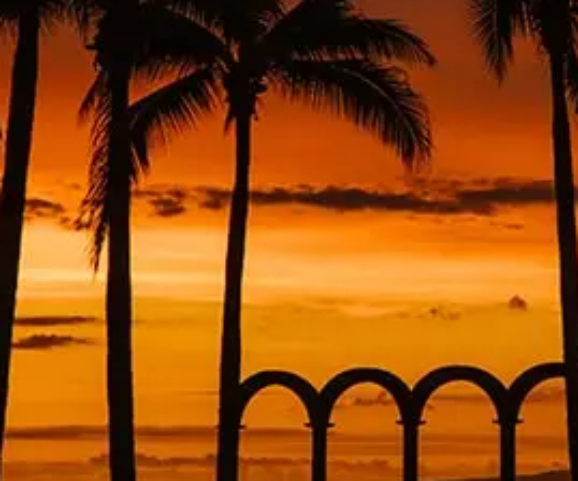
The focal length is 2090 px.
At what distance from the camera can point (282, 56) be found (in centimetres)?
3326

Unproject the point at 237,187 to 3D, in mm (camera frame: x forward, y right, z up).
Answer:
(33828, -829, 849)

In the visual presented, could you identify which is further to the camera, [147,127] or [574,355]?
[147,127]

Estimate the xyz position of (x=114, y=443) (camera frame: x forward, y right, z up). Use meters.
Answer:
(28.58, -2.35, -2.74)

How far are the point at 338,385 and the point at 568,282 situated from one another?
1805 cm

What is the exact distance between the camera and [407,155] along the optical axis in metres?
34.2

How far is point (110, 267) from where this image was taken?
2884cm

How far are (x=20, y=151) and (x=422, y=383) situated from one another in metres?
23.2

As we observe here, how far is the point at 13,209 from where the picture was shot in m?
23.3

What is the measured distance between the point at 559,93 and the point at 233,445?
327 inches

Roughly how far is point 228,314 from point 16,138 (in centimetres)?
1003

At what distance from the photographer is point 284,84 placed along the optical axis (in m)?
34.1

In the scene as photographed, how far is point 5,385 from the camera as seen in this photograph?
898 inches

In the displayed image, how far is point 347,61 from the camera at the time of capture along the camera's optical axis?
111ft

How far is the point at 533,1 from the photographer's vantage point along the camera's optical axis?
28.6 metres

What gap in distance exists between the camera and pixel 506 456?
45.1m

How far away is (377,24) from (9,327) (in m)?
12.3

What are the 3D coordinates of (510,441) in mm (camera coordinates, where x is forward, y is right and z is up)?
(44977, 4762, -4329)

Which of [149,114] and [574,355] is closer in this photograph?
[574,355]

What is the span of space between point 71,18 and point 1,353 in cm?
472
